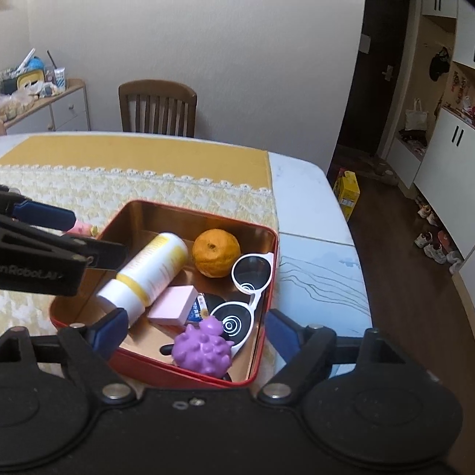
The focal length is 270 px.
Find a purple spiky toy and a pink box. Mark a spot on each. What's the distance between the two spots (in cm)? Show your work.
Purple spiky toy: pixel (204, 349), depth ≈ 20.3 cm
Pink box: pixel (173, 305), depth ≈ 25.9 cm
Gap across the image ≈ 3.7 cm
Depth gap = 25.9 - 20.3 = 5.6 cm
Distance = √(gap across the image² + depth gap²) = √(3.7² + 5.6²) = 6.7 cm
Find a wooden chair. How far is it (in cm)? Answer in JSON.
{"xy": [158, 108], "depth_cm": 115.0}
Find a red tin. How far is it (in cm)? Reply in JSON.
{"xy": [145, 360], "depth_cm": 18.7}
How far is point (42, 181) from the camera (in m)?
0.468
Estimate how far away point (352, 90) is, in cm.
208.1
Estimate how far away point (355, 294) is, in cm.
31.3
